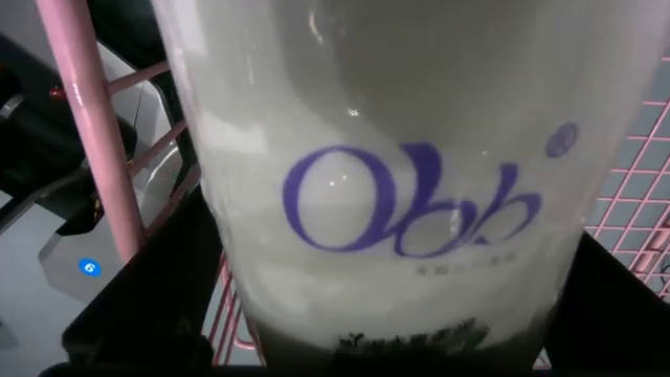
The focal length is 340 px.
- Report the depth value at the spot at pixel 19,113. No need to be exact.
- 64 cm
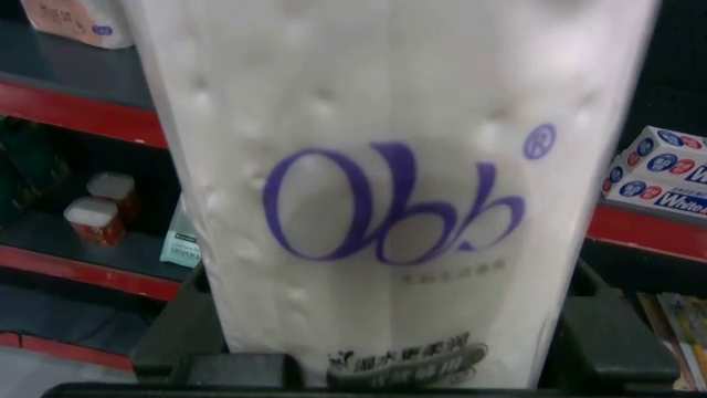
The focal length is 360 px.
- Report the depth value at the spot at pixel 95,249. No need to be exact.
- 77 cm
